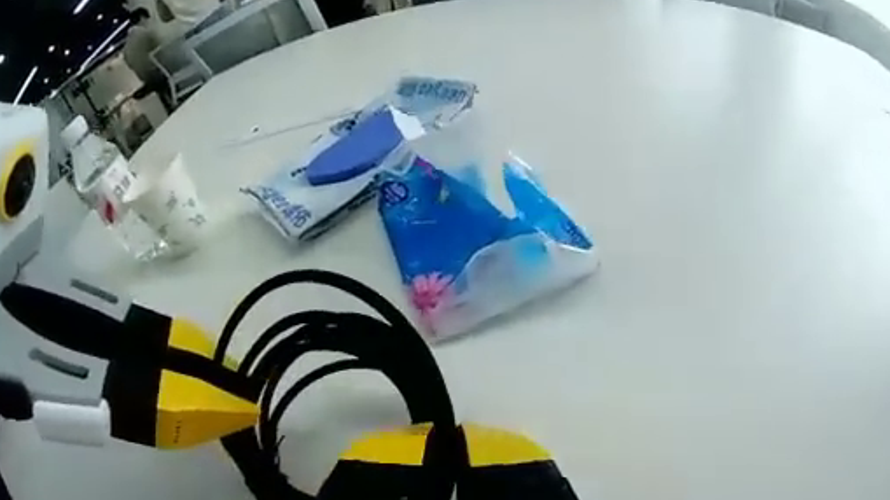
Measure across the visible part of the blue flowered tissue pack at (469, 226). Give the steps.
True span ≈ 10.4 cm
Edge pixels: (396, 260), (546, 192)
Span in pixels = √((546 - 396)² + (260 - 192)²) = 165 px
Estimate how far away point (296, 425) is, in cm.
18.5
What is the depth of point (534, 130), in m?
0.310
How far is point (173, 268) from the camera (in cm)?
30.4
